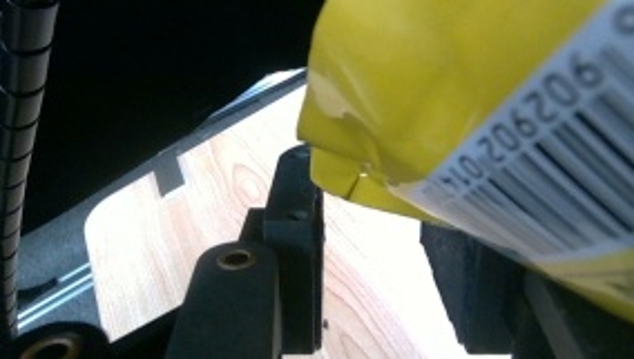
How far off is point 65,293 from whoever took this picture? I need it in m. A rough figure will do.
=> It's about 1.23 meters away.
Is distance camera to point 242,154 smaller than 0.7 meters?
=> yes
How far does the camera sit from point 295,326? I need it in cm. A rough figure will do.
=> Maybe 8 centimeters.
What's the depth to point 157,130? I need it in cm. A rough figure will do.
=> The depth is 118 centimeters.
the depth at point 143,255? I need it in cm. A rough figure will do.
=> Maybe 35 centimeters.
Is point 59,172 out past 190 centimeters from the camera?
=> no
